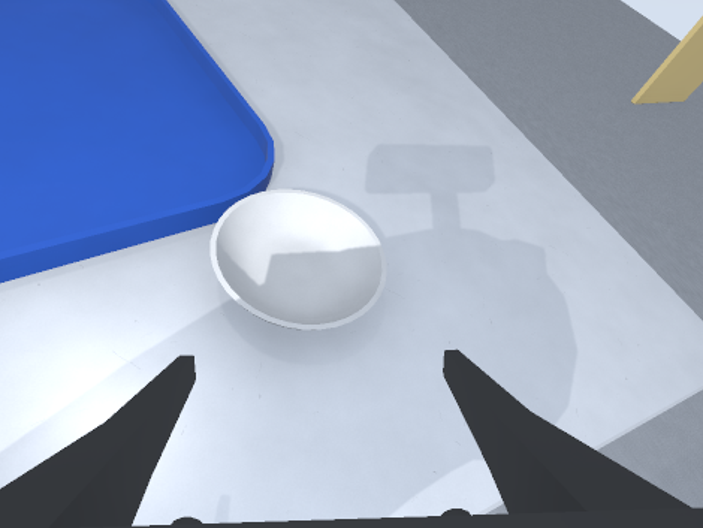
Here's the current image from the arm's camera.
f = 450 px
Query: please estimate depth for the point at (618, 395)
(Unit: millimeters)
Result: Roughly 280 mm.
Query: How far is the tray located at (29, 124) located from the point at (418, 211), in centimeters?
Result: Roughly 26.9 cm.
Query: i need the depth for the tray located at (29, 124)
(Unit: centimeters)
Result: Roughly 28.0 cm.
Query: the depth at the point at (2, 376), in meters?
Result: Roughly 0.191 m.
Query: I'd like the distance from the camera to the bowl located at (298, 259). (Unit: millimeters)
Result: Roughly 272 mm.
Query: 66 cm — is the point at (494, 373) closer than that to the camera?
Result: Yes.
